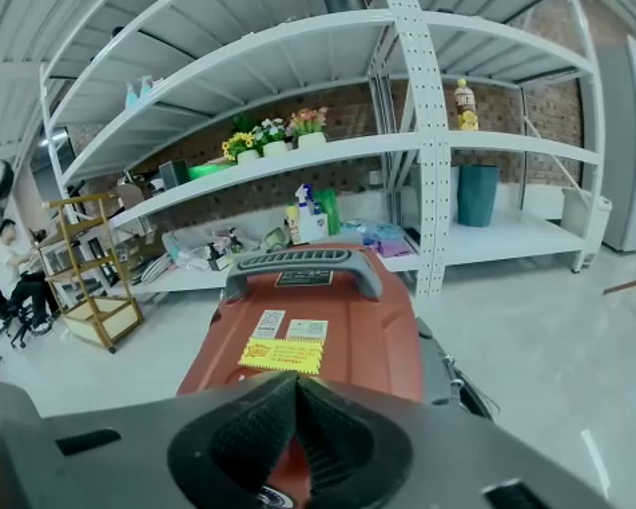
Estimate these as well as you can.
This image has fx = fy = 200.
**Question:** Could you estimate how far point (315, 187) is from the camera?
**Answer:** 132.6cm

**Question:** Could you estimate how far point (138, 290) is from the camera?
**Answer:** 97.4cm

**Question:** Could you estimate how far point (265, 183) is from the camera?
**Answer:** 134.8cm

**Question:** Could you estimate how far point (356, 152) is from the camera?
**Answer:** 62.2cm

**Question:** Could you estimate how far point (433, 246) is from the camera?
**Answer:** 72.1cm

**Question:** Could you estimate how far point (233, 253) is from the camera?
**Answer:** 89.4cm

